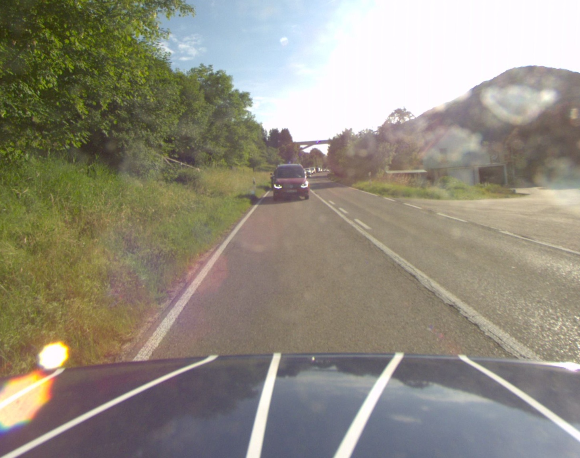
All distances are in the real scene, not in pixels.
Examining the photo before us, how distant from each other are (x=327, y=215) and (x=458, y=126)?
43280mm

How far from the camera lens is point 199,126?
28564mm

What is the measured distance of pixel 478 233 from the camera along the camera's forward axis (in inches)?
333

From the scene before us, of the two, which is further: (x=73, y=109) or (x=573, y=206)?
(x=573, y=206)

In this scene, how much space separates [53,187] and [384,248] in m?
7.78

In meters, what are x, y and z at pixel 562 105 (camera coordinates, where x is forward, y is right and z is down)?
(44.45, 33.99, -15.50)

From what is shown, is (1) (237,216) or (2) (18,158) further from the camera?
(1) (237,216)

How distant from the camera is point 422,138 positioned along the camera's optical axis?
122 feet

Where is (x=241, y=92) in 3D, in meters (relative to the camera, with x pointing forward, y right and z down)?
(39.55, -5.63, -15.67)

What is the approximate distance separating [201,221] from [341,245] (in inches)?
186

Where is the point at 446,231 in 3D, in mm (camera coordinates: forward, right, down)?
(9049, 3784, 10)

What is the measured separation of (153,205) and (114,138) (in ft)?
9.94

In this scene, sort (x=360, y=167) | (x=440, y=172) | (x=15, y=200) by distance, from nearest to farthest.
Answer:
(x=15, y=200) → (x=360, y=167) → (x=440, y=172)

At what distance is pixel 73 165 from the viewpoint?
10955mm

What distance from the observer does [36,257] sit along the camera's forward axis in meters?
6.14

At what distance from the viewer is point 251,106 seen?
40.8 meters

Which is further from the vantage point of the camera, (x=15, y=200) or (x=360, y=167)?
(x=360, y=167)

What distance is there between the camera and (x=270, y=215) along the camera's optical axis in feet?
42.3

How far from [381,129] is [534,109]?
27.7m

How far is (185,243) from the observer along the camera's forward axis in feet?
24.9

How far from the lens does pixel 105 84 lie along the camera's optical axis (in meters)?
10.6

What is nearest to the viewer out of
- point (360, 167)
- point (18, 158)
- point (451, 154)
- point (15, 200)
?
point (15, 200)

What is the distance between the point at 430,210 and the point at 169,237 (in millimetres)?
9035
